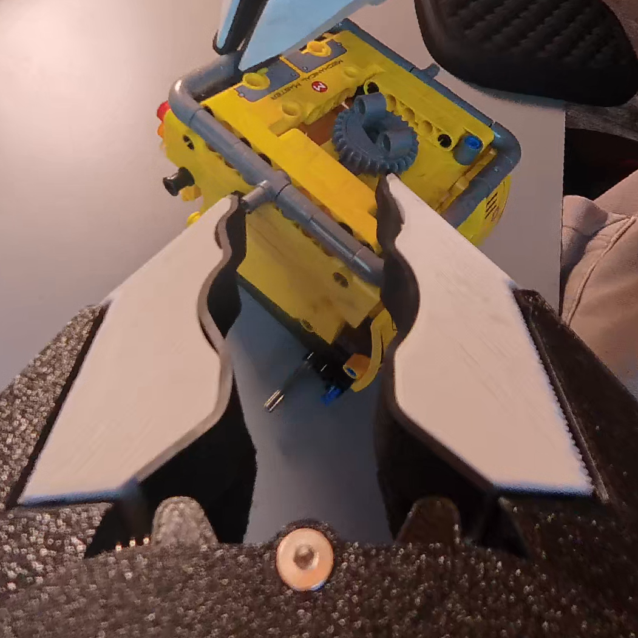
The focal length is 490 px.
In this image, is the surface at x=478, y=363 over 0.04 m away from the camera?
Answer:
yes
Which of the surface at x=527, y=519 and the surface at x=144, y=255 is at the front, depth-wise? Use a full sentence.
Answer:
In the depth comparison of the surface at x=527, y=519 and the surface at x=144, y=255, the closer one is the surface at x=527, y=519.
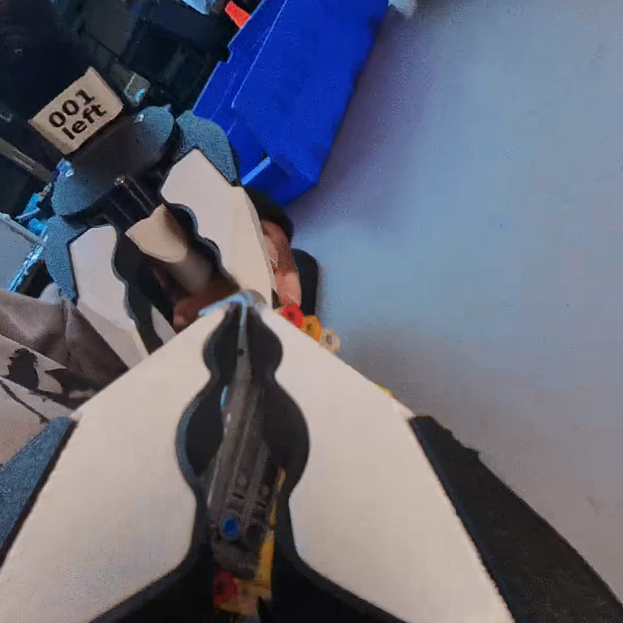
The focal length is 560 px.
In this image, is the surface at x=475, y=197 over 0.5 m away from the camera?
Answer:
no
Which of the surface at x=615, y=229 and the surface at x=251, y=79 is at the front, depth-wise? Use a full sentence.
Answer:
In the depth comparison of the surface at x=615, y=229 and the surface at x=251, y=79, the closer one is the surface at x=615, y=229.
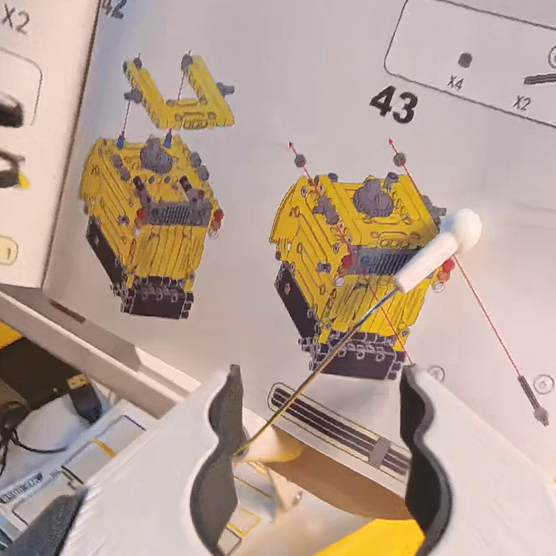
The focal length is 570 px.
In this image, is the surface at x=164, y=335 over 0.09 m away from the camera?
Answer:
yes
Which of the surface at x=495, y=306 and the surface at x=85, y=141 is at the front, depth-wise? Use a full sentence.
Answer:
In the depth comparison of the surface at x=495, y=306 and the surface at x=85, y=141, the closer one is the surface at x=495, y=306.
